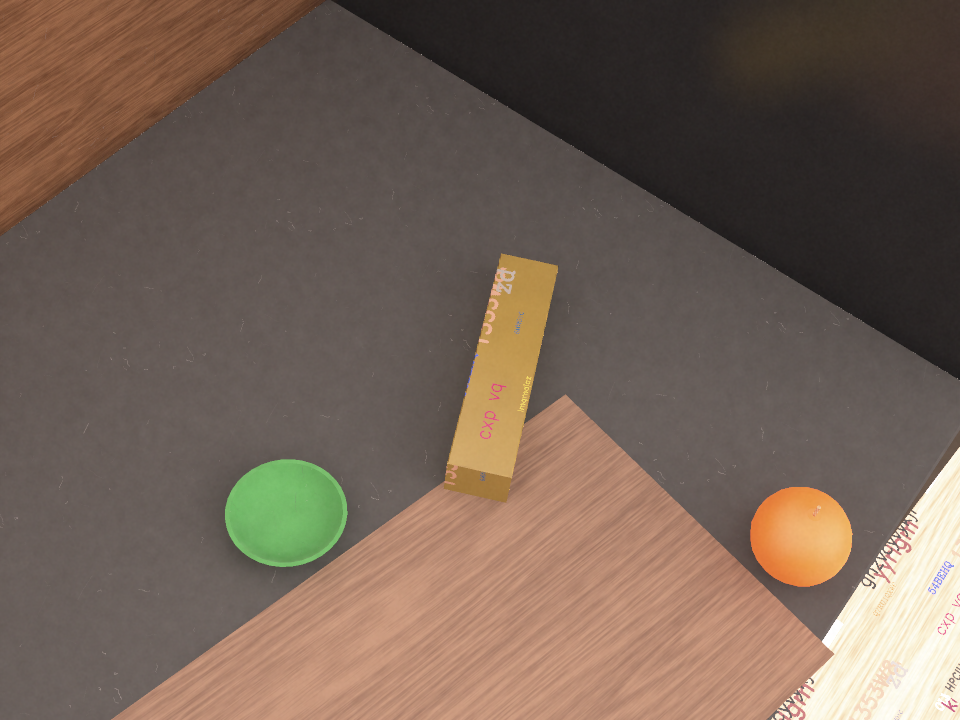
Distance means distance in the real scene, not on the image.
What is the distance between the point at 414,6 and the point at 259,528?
50.6 centimetres

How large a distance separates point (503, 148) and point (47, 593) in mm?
519

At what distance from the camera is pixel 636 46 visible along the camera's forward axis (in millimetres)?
1002

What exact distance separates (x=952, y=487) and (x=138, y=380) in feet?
4.836

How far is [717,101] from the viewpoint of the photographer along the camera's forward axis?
38.83 inches

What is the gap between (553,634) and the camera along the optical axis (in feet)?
2.797

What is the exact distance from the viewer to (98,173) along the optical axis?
104.6 centimetres

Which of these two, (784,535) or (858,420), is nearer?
(784,535)

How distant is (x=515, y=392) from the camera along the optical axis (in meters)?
0.915

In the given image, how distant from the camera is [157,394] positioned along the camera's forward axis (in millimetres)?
932

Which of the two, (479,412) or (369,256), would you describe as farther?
(369,256)

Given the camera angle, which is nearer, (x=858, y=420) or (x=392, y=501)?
(x=392, y=501)

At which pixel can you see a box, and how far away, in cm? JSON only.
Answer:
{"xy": [501, 379], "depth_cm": 92.1}

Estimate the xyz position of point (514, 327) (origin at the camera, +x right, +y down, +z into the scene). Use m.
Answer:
(0.025, -0.024, 0.948)

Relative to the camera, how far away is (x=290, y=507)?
0.885 meters

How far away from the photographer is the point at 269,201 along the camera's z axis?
104.5 cm

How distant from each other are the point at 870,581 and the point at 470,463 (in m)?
1.214

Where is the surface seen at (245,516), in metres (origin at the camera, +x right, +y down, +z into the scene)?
(-0.158, 0.106, 0.875)
